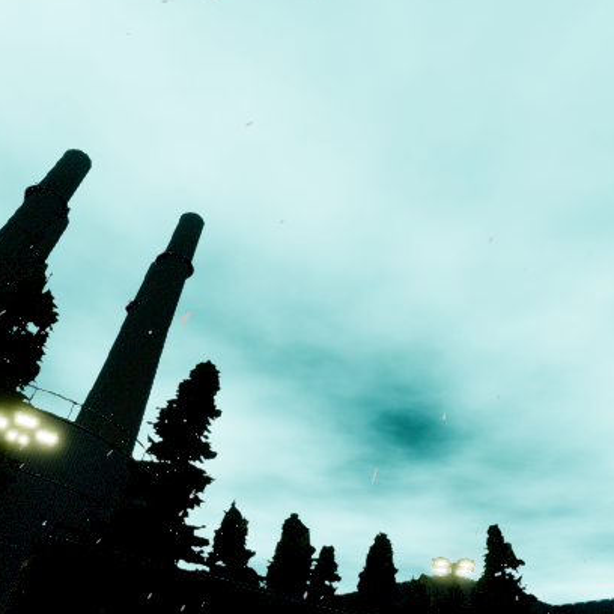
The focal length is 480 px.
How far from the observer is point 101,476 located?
26.8 metres

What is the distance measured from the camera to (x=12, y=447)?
1759 centimetres

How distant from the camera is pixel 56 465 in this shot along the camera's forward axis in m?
24.8

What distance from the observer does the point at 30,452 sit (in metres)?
24.3

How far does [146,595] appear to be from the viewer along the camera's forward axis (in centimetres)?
1099

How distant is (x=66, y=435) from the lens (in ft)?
84.6

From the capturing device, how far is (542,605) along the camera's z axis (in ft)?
174

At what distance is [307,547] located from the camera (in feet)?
139
